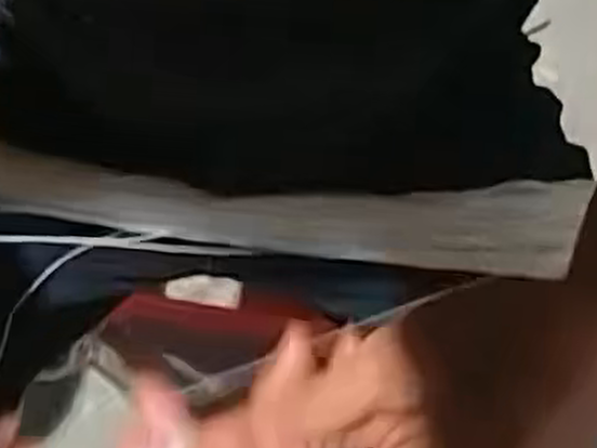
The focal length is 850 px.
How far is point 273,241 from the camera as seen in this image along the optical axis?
0.513 m

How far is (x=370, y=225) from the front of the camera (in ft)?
1.650

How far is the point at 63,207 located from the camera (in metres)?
0.513

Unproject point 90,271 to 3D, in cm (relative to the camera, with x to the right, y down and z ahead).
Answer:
(-12.4, 2.7, 50.7)

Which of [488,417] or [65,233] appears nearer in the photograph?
[488,417]

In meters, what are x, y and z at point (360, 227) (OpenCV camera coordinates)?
(0.036, 0.001, 0.504)

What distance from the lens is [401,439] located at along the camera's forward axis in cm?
21.8

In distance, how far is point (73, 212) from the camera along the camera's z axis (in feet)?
1.683

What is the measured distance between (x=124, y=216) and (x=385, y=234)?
0.158 m

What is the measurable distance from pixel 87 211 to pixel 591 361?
354 mm

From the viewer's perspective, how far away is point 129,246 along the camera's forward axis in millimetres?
513

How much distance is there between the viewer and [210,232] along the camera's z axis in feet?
1.700

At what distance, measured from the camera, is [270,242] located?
513mm

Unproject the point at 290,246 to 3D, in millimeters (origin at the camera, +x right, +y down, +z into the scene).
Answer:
(-5, 12, 511)

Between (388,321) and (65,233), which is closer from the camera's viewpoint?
(388,321)

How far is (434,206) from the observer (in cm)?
50.3

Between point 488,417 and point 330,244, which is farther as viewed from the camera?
point 330,244

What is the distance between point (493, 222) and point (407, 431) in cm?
29.5

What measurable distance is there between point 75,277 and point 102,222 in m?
0.036

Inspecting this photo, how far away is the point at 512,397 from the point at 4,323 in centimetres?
35.7
